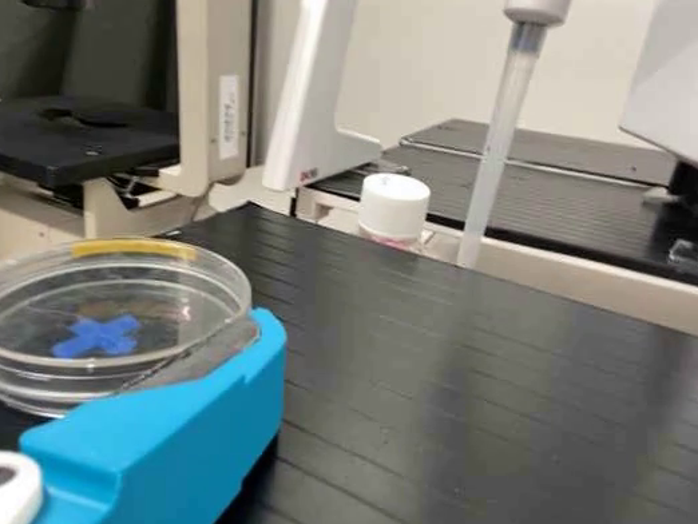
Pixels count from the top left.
Can you tell how far point column 480, row 214 is from the camera? 34.0 cm.
How far is it from point column 18, row 138 over to point column 226, row 173? 13.3 cm.
How far from the camera would you say point column 316, row 103 is? 39.4 cm.
Estimate depth: point column 312, row 55. 37.8 cm.
How much distance lies between point column 316, row 103 and point column 312, row 55, point to point? 3.1 cm.
How far off is point column 18, row 138 from whoever took this picture? 38.3 cm.
